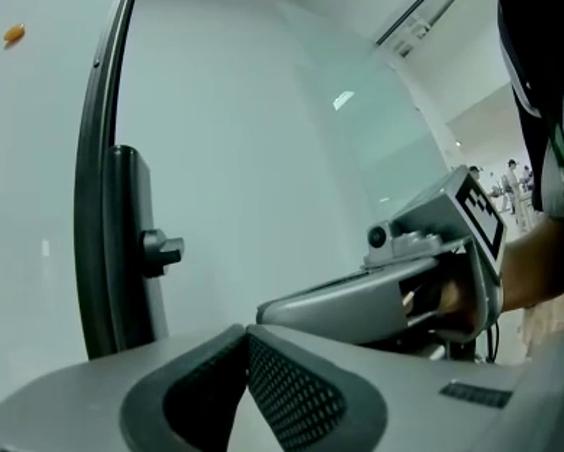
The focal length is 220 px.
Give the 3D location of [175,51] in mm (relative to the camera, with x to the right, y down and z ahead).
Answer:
(-485, -845, 791)

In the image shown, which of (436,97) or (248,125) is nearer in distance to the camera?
(248,125)

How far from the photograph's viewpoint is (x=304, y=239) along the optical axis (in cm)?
86.6

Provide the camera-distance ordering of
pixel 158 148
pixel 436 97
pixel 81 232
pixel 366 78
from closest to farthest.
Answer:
1. pixel 81 232
2. pixel 158 148
3. pixel 366 78
4. pixel 436 97

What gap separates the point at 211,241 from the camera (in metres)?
0.693

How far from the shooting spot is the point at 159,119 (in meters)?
0.693

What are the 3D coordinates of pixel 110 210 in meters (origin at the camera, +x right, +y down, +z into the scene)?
(-0.078, -0.007, 0.082)

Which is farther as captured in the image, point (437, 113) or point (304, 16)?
point (437, 113)

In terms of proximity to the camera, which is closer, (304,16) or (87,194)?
(87,194)

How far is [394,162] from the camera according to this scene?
1.064 metres

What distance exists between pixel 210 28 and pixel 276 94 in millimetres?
596

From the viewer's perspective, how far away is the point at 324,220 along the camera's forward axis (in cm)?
93.6

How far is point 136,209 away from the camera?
0.090 m

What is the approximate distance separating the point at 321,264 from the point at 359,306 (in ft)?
2.607

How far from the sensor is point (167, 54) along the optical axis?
0.766 metres

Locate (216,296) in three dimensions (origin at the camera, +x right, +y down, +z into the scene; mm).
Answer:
(-205, 226, 657)

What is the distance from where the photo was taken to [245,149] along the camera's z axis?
2.744 ft

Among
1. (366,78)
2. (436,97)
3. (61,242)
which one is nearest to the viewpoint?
(61,242)

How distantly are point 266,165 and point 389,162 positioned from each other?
0.676m

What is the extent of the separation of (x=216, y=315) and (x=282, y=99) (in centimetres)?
101.9

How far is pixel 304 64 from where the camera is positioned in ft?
3.916

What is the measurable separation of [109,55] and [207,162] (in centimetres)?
67.4

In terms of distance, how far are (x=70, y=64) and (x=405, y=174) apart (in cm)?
163.2
